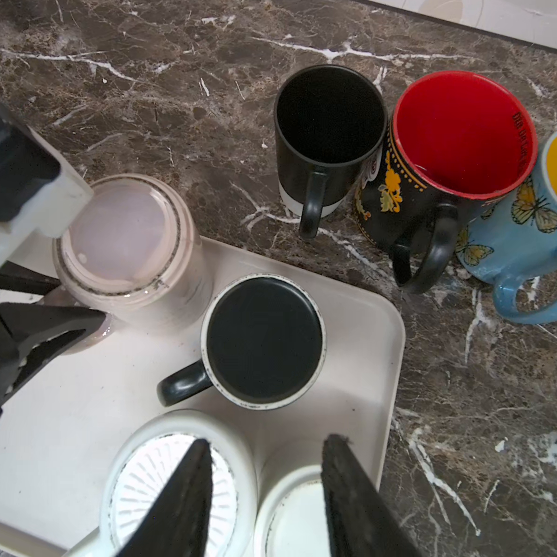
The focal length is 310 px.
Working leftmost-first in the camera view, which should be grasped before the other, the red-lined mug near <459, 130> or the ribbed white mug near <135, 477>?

the ribbed white mug

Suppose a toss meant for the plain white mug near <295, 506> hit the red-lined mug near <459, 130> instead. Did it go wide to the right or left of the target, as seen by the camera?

right

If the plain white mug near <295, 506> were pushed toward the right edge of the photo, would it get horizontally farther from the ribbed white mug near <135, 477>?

yes

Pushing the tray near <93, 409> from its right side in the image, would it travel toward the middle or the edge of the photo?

the edge

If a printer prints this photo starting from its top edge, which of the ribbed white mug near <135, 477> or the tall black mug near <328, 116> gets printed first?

the tall black mug

